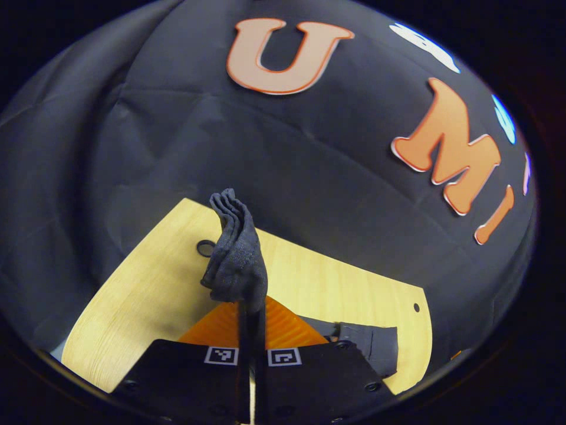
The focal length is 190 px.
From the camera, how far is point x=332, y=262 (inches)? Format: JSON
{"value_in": 24.6}

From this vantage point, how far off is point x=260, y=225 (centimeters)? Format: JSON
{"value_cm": 62.0}

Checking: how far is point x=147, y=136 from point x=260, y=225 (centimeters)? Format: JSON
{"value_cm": 50.5}

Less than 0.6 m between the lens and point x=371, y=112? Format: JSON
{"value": true}

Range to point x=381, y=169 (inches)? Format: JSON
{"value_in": 16.5}

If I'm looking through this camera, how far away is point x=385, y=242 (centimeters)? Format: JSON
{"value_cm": 55.9}

